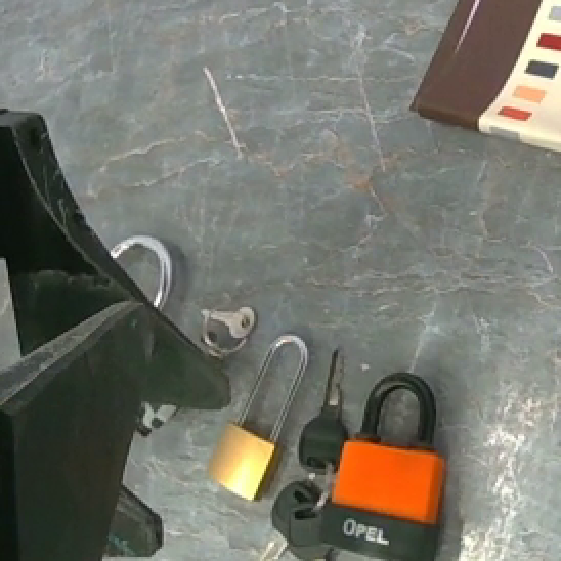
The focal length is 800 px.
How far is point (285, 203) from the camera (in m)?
0.40
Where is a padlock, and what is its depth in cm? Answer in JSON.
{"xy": [381, 510], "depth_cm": 30.7}
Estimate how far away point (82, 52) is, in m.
0.52
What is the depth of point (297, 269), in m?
0.39
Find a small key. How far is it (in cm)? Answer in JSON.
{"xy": [322, 437], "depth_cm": 34.9}
